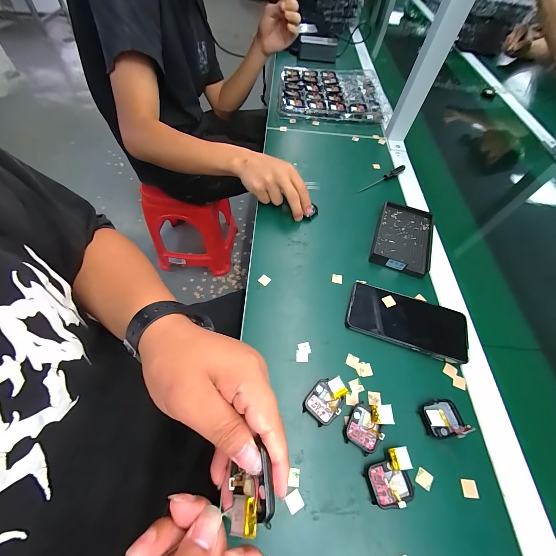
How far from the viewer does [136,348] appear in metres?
0.203

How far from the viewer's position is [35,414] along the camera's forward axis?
0.180 meters

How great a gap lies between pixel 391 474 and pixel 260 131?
35.68 inches

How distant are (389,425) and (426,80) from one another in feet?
2.120

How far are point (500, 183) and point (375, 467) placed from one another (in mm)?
1758

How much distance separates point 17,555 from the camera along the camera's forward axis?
16.6 centimetres

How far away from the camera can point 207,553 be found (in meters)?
0.154

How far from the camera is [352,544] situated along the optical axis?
24.3 cm

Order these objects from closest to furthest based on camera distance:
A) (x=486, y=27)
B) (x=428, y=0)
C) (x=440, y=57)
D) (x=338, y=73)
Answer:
(x=440, y=57) → (x=338, y=73) → (x=486, y=27) → (x=428, y=0)

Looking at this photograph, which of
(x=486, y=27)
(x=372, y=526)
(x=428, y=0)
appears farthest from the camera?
(x=428, y=0)

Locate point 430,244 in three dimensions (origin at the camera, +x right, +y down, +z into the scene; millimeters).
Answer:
(261, -57, 427)

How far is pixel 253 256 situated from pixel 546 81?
1.633 meters

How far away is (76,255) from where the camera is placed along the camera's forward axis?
263 mm

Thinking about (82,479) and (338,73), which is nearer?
(82,479)

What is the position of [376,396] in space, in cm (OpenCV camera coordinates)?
(12.3, 14.8, 31.3)

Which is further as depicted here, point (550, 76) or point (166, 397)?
point (550, 76)

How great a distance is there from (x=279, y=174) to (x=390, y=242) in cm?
22.4

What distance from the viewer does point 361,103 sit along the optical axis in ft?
2.188

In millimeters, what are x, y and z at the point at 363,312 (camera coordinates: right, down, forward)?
(123, 51, 362)

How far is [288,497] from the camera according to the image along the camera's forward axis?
258 millimetres

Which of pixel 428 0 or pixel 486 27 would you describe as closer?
pixel 486 27

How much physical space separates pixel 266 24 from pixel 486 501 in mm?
992

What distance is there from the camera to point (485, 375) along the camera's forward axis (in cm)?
32.0
